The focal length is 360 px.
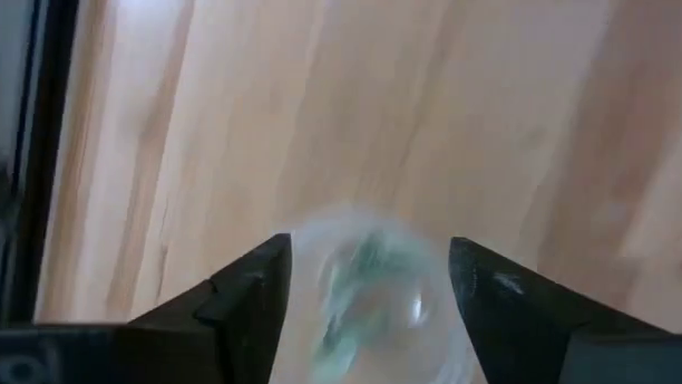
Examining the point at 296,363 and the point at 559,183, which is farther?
the point at 296,363

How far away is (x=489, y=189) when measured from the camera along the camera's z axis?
181 mm

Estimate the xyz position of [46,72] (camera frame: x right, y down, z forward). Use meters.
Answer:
(-0.206, -0.084, 0.251)

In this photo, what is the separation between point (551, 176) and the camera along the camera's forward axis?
172 millimetres

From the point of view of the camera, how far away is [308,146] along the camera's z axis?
0.683 feet

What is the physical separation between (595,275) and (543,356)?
134mm

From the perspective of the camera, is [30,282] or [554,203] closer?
[554,203]

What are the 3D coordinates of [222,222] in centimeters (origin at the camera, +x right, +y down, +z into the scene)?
(-7.5, 1.9, 22.9)

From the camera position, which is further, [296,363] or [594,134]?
[296,363]

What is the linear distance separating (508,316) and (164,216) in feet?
0.745

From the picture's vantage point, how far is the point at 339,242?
0.679 feet

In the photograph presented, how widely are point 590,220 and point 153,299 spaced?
0.885 feet

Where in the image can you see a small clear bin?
(368, 290)

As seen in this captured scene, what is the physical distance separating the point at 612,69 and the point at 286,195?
17.4cm

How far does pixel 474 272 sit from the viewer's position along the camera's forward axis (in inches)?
3.63

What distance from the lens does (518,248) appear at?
0.179 meters

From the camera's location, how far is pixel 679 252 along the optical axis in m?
0.159

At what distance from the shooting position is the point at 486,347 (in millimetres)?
87
